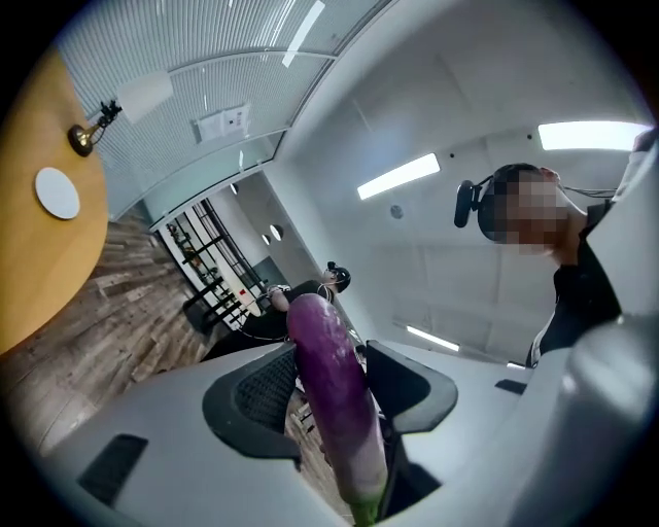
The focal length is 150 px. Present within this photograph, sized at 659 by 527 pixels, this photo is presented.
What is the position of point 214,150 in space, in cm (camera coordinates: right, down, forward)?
(-125.3, -126.3, 125.1)

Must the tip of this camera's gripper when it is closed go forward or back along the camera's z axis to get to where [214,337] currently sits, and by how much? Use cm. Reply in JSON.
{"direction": "forward", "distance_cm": 172.4}

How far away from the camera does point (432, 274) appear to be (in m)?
2.821

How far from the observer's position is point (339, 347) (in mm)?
95

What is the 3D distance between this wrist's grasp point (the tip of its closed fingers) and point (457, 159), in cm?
266.7

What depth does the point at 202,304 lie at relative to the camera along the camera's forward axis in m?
2.114

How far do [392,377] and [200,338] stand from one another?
2.306 meters

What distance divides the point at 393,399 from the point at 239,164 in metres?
2.920

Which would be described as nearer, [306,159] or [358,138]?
[358,138]

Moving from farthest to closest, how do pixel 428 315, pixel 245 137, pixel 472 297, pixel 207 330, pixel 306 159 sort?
pixel 428 315
pixel 306 159
pixel 472 297
pixel 207 330
pixel 245 137

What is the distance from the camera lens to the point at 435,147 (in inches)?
60.26

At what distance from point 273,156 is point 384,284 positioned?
387.6 centimetres

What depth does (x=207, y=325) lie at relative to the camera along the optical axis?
1.682 metres

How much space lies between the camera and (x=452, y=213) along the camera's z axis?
6.496 ft

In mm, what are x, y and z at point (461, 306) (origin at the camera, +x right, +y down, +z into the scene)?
(2718, 830, 2598)

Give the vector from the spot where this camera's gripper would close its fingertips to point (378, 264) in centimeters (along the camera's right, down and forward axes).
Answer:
(120.1, -9.9, 364.1)

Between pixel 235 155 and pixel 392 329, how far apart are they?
5.907 m

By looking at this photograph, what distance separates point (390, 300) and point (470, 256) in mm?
2536

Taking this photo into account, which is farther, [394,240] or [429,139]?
[394,240]

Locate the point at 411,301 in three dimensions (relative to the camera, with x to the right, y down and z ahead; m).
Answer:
(2.083, 0.896, 3.660)

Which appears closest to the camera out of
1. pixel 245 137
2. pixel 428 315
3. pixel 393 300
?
pixel 245 137

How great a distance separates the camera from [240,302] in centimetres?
170.5

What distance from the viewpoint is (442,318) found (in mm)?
3175

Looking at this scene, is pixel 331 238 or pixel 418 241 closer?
pixel 418 241

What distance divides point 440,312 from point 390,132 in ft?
12.157

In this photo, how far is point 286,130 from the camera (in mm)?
1697

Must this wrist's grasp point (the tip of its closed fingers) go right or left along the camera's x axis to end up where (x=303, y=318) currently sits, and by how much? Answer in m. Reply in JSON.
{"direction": "left", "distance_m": 0.026}
